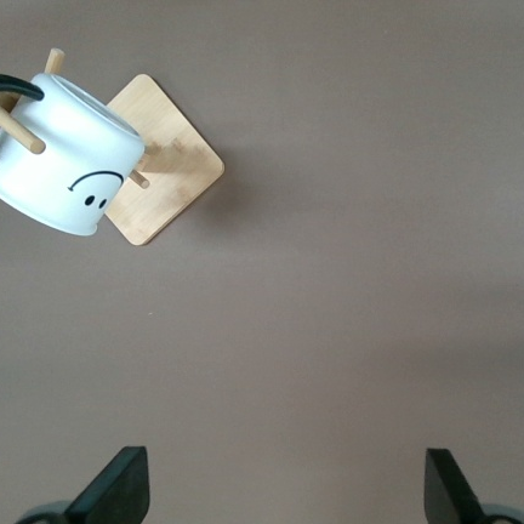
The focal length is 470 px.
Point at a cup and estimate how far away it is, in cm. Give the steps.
Pixel: (63, 187)
Edges: (3, 200), (75, 85)
Size in pixels = √((75 - 3)² + (200 - 85)²) = 136 px
Actual size ≈ 9.6 cm
Depth = focal length · actual size / size in pixels = 470 · 9.6 / 136 = 33.2 cm
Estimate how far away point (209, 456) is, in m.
0.65
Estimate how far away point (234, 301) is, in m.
0.62
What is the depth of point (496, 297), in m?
0.60
